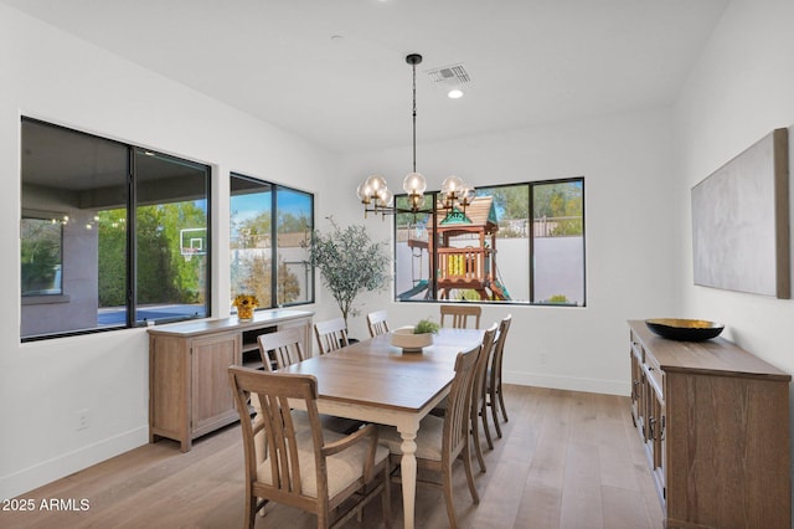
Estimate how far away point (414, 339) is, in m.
3.09
